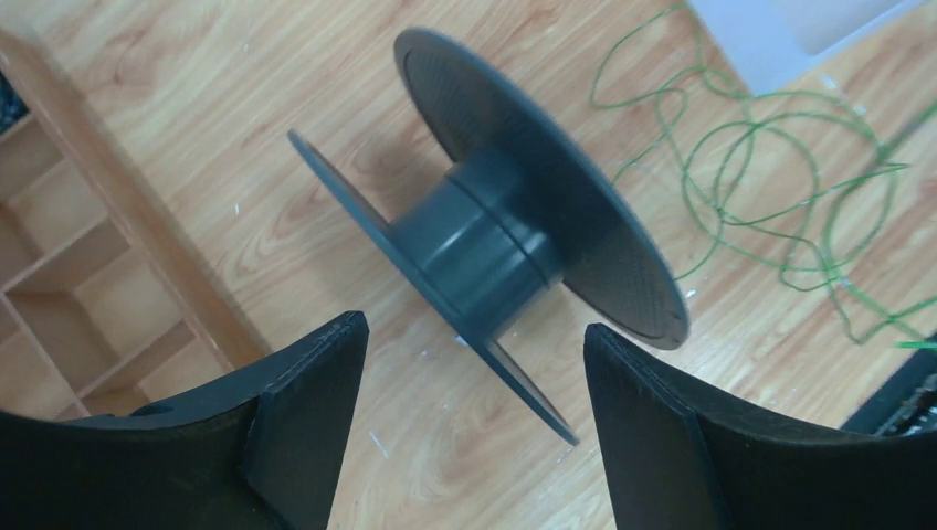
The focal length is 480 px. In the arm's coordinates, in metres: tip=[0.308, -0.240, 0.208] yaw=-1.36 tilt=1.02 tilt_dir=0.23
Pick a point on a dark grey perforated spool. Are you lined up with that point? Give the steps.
Dark grey perforated spool: at (522, 225)
Going straight down, the gripper lands at: (480, 332)
Gap right in the picture ≈ 0.018 m
Gap up in the picture ≈ 0.045 m
Picture right, in the arm's axes = (cos(yaw), sin(yaw)) = (cos(-1.36), sin(-1.36)) = (0.209, -0.978)
Picture up, in the arm's axes = (-sin(yaw), cos(yaw)) = (0.978, 0.209)
Move = gap right × picture right + gap up × picture up = 0.018 × (0.209, -0.978) + 0.045 × (0.978, 0.209) = (0.048, -0.008) m
New position = tip + move = (0.308, -0.240) + (0.048, -0.008) = (0.356, -0.248) m
Length of the move = √(0.048² + (-0.008)²) = 0.049 m
Lined up (within 0.02 m)? 0.049 ≥ 0.02, so no
